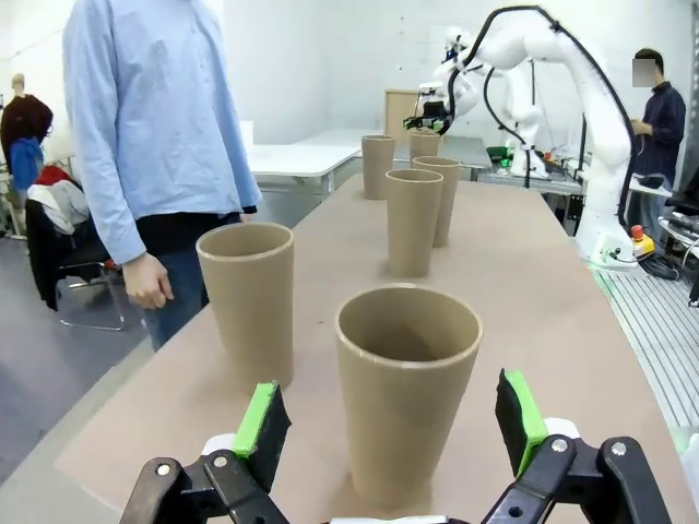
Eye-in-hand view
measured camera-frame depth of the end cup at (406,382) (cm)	19.4
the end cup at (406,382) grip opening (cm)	7.1
